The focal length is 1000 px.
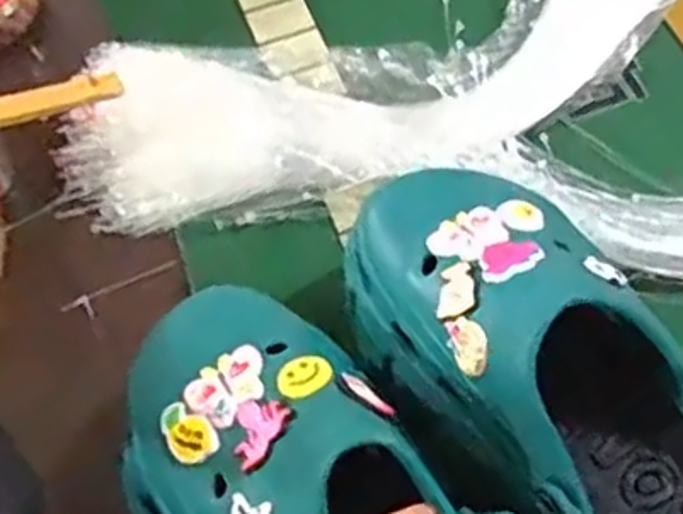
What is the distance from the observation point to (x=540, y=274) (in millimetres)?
403

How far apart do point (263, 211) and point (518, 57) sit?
0.564 feet

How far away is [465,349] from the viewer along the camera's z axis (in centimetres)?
39.5

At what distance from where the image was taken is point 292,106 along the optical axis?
1.872 feet

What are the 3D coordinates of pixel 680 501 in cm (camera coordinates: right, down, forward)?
(13.7, 9.9, 38.9)

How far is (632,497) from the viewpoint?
39.5 cm

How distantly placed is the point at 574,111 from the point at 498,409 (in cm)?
24.9

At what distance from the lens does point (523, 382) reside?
0.373 m

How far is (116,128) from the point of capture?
1.874 feet

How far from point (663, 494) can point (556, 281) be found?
9.8 cm

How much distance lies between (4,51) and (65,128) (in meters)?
0.104

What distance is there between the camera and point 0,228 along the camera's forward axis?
59.6 centimetres

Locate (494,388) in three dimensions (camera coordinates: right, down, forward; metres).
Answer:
(0.061, 0.053, 0.392)

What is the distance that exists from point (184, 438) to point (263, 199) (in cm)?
17.9

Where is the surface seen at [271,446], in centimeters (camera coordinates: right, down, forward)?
(-2.6, 7.3, 39.1)

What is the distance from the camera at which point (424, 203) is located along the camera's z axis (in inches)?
18.22

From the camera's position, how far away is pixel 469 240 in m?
0.430

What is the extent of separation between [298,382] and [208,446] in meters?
0.045
